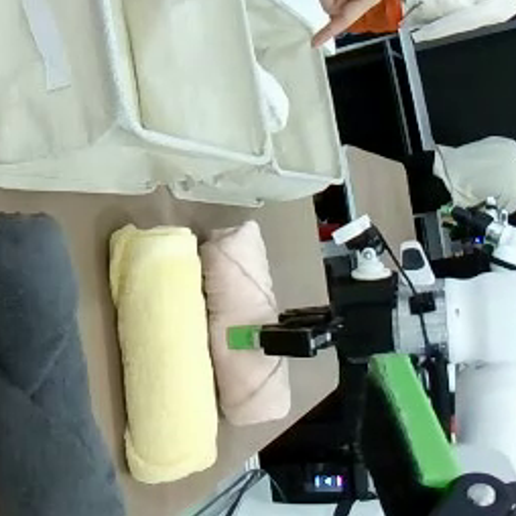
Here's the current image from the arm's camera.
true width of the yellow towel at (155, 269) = 7.2 cm
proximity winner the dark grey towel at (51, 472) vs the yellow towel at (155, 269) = the dark grey towel
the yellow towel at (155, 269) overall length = 20.6 cm
